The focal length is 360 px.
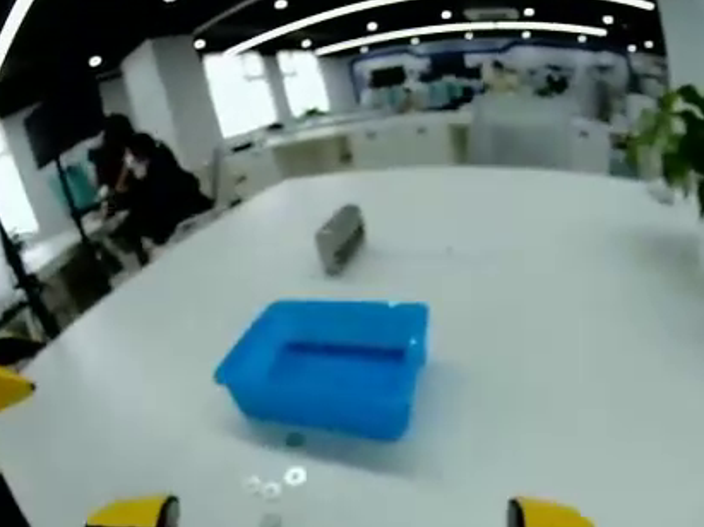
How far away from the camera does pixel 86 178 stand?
1.39 metres

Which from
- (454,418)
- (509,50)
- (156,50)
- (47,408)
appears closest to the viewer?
(454,418)

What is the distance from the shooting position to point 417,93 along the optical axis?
473.2cm

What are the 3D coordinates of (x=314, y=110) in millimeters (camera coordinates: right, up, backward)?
(-525, 2279, -5022)

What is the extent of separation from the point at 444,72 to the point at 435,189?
4.86 m

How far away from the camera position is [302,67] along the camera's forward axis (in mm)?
5607

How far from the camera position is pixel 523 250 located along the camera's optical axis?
19.86 inches

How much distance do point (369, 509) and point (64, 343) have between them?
66.9 cm

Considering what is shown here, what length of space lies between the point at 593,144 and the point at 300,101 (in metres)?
4.91

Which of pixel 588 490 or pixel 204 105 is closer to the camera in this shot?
pixel 588 490

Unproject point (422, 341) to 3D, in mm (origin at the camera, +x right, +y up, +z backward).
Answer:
(57, -62, -287)

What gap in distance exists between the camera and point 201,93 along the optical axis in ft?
11.58

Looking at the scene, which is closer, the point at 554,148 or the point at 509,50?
the point at 554,148

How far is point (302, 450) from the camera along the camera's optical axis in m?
0.27

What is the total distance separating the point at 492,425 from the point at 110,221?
2.27 metres

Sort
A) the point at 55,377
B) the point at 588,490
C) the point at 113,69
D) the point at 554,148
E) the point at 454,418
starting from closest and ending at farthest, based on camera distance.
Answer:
1. the point at 588,490
2. the point at 454,418
3. the point at 55,377
4. the point at 554,148
5. the point at 113,69

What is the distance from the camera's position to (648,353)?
0.899 feet

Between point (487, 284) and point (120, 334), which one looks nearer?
point (487, 284)

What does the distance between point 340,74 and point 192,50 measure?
3017 millimetres

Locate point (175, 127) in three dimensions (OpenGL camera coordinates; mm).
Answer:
(-1770, 1476, -3271)

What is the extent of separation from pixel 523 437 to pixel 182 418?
0.32 metres

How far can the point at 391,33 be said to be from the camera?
5028mm

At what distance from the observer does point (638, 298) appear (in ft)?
1.16
